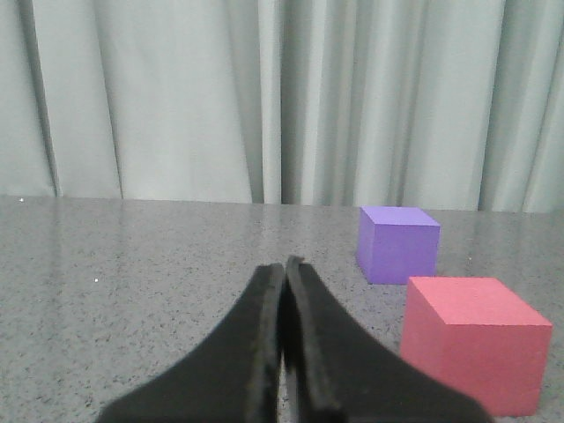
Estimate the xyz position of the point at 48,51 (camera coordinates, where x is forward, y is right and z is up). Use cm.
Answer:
(59.8, -31.8, 19.3)

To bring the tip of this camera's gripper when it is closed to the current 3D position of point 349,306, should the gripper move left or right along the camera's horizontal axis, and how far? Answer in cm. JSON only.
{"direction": "right", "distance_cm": 5.7}

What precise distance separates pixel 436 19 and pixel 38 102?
0.578 m

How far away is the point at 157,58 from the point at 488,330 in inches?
21.53

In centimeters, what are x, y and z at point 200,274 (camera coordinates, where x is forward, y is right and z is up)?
(41.5, -7.8, -7.7)

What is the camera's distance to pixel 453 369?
0.783 feet

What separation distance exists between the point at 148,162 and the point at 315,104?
264 mm

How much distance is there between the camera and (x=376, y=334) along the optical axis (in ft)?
1.071

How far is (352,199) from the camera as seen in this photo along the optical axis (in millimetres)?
689

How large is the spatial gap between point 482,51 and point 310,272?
608 millimetres

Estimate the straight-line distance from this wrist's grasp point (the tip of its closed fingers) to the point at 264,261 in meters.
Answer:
0.338

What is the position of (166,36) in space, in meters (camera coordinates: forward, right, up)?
(0.609, -0.163, 0.218)

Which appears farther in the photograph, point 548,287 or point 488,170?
point 488,170

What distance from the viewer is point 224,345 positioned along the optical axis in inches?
2.88

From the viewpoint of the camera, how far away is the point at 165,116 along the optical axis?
63.8cm

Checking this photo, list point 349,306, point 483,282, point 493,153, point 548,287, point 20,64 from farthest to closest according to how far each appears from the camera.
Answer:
1. point 493,153
2. point 20,64
3. point 548,287
4. point 349,306
5. point 483,282

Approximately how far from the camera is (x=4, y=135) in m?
0.629

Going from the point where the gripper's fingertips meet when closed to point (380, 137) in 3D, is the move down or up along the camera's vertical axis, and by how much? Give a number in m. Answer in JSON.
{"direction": "up", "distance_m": 0.116}

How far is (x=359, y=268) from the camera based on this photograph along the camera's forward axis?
1.452ft

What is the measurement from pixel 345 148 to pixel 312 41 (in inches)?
6.58

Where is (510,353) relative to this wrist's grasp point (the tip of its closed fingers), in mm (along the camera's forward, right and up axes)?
(121, 124, -54)

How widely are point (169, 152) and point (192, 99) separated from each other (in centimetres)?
8.8

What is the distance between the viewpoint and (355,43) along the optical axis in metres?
0.641

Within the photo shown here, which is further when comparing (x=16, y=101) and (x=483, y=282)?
(x=16, y=101)

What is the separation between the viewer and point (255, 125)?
660mm

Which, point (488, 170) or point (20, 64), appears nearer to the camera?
point (20, 64)

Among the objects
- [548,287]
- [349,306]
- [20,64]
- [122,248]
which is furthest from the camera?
[20,64]
